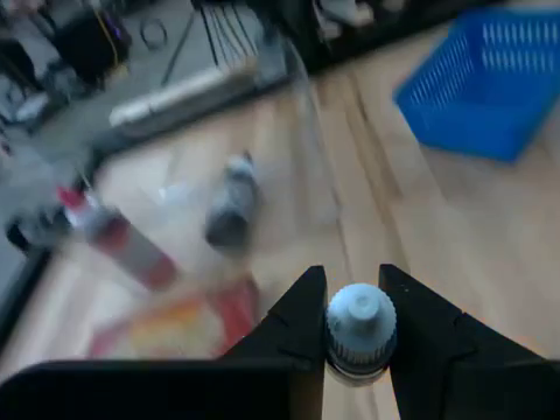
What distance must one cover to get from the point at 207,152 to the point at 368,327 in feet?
1.516

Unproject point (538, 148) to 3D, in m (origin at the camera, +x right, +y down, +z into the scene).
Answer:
(0.212, -0.050, 0.287)

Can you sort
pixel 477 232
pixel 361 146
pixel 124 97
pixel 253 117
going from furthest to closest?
pixel 124 97 > pixel 253 117 > pixel 361 146 > pixel 477 232

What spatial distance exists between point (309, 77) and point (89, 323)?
0.401 metres

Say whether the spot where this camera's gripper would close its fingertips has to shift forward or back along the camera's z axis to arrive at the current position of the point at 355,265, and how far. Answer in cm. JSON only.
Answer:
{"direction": "forward", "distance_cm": 18.2}

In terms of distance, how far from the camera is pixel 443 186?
0.999ft

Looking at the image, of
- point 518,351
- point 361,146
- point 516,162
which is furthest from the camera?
point 361,146

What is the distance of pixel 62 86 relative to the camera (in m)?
4.208

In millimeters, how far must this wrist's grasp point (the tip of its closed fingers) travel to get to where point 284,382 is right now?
76

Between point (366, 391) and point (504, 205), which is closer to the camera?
point (366, 391)

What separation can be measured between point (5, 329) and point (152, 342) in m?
0.217

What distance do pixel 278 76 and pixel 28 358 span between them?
43.5 centimetres

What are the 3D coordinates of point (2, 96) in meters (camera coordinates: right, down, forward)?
(-2.723, -1.126, 4.039)

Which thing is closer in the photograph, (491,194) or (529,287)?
(529,287)

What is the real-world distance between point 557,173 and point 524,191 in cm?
2.9

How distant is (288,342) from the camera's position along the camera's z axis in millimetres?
63

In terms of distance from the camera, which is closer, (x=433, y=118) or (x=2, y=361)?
(x=433, y=118)

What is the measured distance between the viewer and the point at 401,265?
0.892 ft

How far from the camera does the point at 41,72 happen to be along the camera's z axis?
4385mm

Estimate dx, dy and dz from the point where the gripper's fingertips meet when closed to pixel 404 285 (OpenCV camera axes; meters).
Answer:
(0.008, -0.002, -0.020)

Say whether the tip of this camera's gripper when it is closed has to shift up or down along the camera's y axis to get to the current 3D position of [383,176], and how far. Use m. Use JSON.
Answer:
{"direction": "up", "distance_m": 0.051}

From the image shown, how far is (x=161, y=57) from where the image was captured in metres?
3.928

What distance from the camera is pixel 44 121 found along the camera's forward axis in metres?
3.990

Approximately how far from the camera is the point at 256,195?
1.253ft

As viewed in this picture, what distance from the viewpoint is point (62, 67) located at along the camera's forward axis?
14.103 ft

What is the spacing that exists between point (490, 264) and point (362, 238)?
9.9 centimetres

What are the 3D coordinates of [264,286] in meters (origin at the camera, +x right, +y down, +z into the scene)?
(-0.012, 0.063, 0.315)
